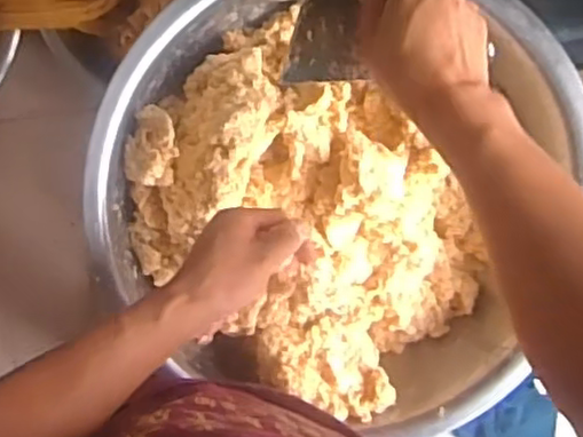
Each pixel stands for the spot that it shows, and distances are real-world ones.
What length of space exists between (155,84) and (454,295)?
36.2 centimetres

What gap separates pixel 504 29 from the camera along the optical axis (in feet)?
2.297

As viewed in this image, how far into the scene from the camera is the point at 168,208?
0.698 meters

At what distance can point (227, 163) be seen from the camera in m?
0.665

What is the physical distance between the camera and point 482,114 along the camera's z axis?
508mm

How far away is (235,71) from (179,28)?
0.229 feet

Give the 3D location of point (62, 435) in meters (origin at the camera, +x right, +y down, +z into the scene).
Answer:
(-0.152, 0.144, 0.476)

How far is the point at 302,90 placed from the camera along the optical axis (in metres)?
0.700

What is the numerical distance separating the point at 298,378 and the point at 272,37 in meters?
0.318

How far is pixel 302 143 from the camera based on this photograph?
0.694m

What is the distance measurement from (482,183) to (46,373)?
1.006ft

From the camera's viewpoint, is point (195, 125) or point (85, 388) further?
point (195, 125)

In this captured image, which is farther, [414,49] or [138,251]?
[138,251]

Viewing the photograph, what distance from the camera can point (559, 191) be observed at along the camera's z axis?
473 mm

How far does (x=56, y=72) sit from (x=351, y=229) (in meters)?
0.842

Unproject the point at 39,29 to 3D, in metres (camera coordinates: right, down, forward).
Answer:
(-0.449, -0.337, 1.291)

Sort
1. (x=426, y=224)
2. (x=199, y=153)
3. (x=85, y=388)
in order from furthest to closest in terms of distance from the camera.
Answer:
(x=426, y=224)
(x=199, y=153)
(x=85, y=388)

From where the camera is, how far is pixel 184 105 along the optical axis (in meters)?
0.714

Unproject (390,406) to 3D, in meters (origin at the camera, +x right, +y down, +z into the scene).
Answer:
(0.089, 0.178, 0.726)

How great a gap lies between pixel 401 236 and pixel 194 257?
24.0 centimetres

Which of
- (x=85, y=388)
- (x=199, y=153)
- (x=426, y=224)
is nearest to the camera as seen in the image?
(x=85, y=388)

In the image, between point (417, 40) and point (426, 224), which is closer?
point (417, 40)

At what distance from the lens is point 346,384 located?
2.347 ft
